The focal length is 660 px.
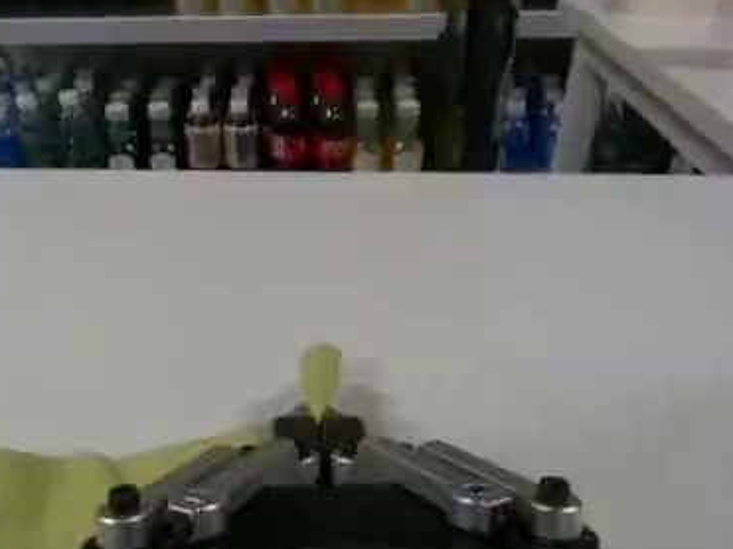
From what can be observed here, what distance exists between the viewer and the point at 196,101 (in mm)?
1063

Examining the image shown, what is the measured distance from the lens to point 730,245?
0.997ft

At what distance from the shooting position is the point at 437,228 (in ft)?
1.02

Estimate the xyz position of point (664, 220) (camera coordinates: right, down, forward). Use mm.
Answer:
(138, -25, 320)

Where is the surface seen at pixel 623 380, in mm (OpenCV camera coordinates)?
(87, 36, 232)

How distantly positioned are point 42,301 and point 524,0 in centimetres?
94.2

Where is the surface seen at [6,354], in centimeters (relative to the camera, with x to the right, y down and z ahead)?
(-13.4, 3.0, 23.1)

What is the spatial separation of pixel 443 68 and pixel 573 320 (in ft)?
2.85

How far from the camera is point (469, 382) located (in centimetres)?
22.8

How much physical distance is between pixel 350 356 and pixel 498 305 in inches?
2.57

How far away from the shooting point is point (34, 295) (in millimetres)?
261

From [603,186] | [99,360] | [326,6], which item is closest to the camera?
[99,360]

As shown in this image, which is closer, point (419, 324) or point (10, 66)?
point (419, 324)

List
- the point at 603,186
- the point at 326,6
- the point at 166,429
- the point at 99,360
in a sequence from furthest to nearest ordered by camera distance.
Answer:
the point at 326,6 → the point at 603,186 → the point at 99,360 → the point at 166,429

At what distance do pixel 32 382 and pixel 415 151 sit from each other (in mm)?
922

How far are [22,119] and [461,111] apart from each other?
71.8 centimetres

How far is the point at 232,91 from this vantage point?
1086mm

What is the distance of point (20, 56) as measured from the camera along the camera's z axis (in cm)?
106.5

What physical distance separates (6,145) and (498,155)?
818 millimetres

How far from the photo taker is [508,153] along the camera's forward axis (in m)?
1.10

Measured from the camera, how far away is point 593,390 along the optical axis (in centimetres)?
22.6

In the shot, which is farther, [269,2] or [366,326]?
[269,2]

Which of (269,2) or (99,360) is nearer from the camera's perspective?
(99,360)
